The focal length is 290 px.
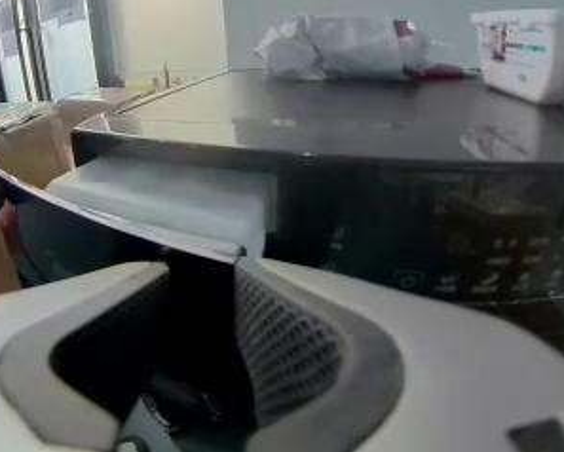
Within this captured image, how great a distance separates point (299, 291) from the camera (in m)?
0.097

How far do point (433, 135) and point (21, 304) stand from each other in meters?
0.239

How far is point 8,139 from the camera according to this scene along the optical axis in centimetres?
38.5

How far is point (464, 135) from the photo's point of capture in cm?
19.4

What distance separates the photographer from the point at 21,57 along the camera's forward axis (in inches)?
52.22

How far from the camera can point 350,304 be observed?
9.0cm

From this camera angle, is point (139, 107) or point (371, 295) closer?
point (371, 295)

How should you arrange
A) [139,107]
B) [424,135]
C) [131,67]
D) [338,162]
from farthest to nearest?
[131,67] → [139,107] → [424,135] → [338,162]

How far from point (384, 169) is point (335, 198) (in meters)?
0.033

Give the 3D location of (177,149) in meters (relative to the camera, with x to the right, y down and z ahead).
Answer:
(-0.074, -0.053, 0.193)

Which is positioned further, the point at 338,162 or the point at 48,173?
the point at 48,173

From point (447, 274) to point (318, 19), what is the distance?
1.262 ft

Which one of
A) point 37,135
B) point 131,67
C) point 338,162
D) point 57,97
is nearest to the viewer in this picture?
point 338,162

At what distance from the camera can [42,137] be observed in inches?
18.94

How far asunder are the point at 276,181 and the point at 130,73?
1.694 m

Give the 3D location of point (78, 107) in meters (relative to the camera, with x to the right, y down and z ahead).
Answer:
(-0.959, -0.512, 1.048)

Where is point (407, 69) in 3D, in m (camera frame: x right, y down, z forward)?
(0.184, -0.196, 0.355)

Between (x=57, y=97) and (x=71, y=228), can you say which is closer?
(x=71, y=228)

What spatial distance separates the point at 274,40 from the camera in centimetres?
38.2

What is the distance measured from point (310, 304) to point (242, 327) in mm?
44

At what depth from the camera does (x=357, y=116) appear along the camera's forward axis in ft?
0.775

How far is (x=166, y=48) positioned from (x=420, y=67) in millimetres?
1384

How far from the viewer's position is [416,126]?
0.700 ft
